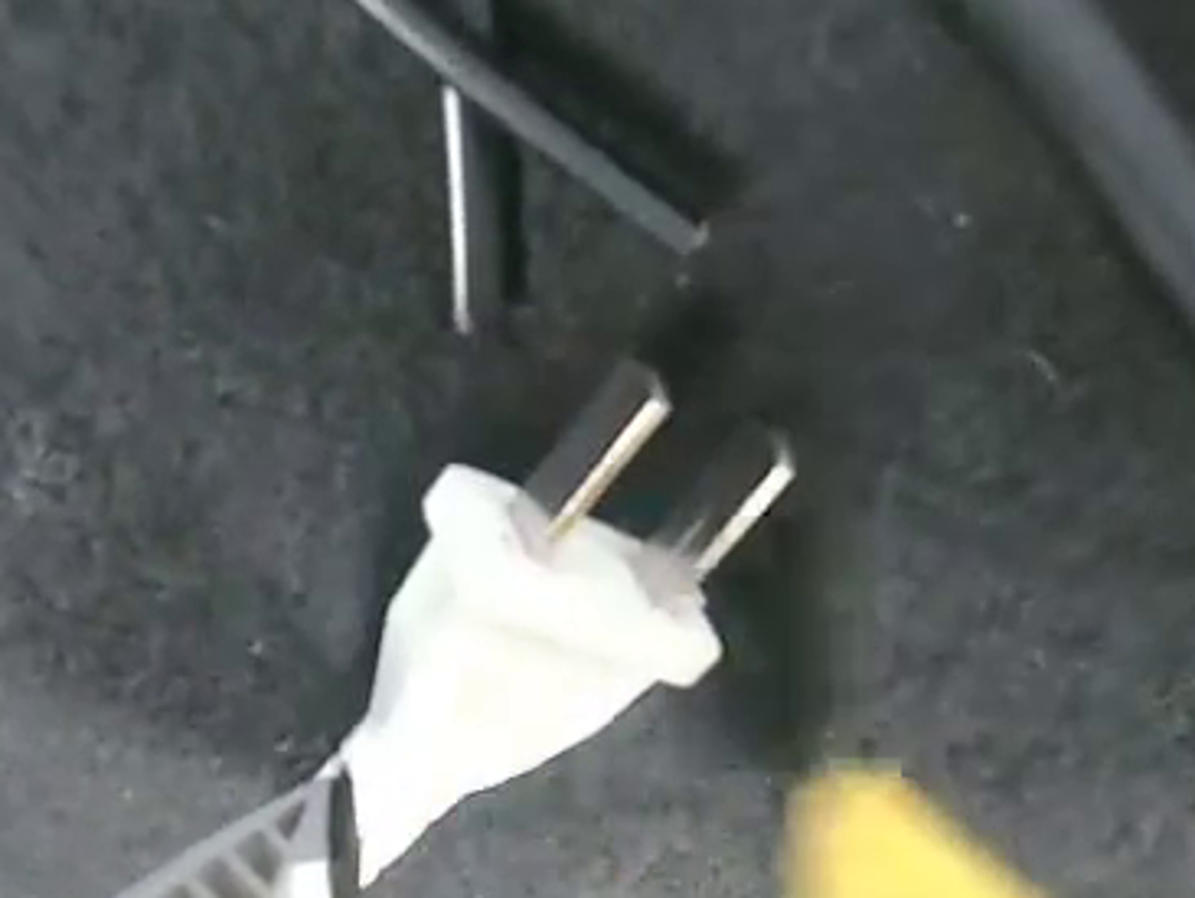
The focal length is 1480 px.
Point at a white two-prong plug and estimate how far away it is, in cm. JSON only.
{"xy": [533, 618], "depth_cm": 10.7}
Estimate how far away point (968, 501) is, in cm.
11.7
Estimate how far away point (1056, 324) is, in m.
0.111
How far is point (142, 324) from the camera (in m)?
0.108
